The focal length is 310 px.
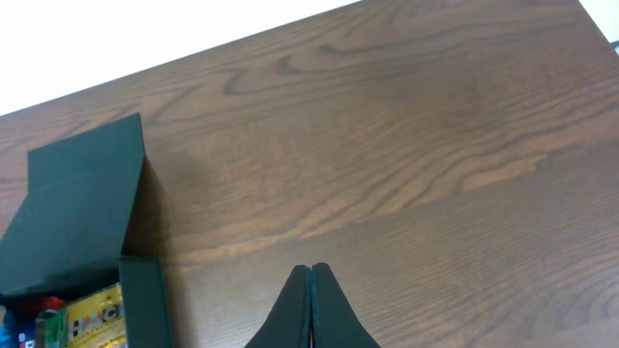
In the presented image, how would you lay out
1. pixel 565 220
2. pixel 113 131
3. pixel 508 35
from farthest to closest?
pixel 113 131, pixel 508 35, pixel 565 220

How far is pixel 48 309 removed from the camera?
1.284 feet

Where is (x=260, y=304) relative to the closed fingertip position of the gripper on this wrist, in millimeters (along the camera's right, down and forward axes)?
(-59, 136, 308)

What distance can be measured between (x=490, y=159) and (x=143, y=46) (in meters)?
0.554

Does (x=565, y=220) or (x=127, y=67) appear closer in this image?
(x=565, y=220)

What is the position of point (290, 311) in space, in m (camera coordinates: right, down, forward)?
(-0.003, 0.030, 0.067)

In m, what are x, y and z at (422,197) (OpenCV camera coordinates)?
(0.153, 0.034, 0.414)

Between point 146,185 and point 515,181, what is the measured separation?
0.520 metres

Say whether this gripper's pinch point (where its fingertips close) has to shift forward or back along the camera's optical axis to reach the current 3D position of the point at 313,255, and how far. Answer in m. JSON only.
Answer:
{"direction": "forward", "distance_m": 0.317}

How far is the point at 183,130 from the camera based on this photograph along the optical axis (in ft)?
1.622

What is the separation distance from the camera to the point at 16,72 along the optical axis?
0.506 m

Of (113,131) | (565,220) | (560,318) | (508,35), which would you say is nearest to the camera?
(560,318)

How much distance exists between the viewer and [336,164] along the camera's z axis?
444 millimetres

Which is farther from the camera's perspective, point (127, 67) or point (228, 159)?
point (127, 67)

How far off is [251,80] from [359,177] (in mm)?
233

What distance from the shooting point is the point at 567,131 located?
0.414 metres

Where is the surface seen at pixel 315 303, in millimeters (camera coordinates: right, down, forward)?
(2, 30, 71)

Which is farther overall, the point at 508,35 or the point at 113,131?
the point at 113,131

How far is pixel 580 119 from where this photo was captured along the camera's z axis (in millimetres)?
416

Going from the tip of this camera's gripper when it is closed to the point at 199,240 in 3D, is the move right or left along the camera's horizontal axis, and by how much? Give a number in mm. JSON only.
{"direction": "left", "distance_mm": 149}

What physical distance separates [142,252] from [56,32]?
35.4 cm

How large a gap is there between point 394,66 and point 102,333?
1.724ft

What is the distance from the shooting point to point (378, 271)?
1.296 ft

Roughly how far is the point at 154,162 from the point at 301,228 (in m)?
0.253

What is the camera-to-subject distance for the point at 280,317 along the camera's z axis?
0.065 meters

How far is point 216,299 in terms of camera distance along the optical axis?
41.2 centimetres

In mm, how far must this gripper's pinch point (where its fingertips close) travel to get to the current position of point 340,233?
327
